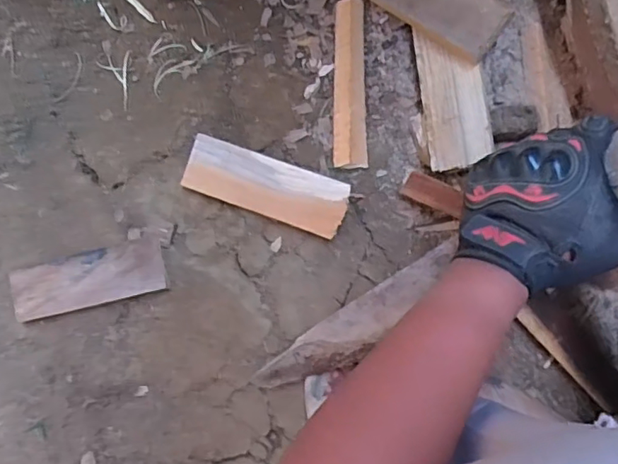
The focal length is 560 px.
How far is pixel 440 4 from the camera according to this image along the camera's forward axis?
1.795 ft

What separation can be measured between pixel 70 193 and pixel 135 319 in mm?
166

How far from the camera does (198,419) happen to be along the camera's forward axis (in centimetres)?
60.9

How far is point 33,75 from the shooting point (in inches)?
25.92

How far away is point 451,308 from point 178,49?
0.446 metres

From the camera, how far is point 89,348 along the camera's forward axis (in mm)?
629

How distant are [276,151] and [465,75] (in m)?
0.209

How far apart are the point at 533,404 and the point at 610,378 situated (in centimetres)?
7.7

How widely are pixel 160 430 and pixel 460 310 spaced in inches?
15.76

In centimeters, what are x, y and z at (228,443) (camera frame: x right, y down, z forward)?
(-8.8, 23.0, 61.1)

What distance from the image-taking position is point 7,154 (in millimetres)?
660

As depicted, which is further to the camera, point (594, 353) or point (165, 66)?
point (165, 66)

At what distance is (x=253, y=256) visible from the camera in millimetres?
608

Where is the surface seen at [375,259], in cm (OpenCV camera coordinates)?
(7.1, 2.9, 59.4)

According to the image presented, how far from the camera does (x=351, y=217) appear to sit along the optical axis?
1.953ft

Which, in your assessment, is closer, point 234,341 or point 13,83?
point 234,341

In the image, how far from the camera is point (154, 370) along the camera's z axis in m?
0.615

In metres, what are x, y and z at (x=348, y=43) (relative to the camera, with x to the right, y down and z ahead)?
(0.041, -0.198, 0.590)

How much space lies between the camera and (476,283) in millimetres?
362

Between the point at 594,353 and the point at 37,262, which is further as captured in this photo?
the point at 37,262

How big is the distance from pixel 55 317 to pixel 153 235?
149mm
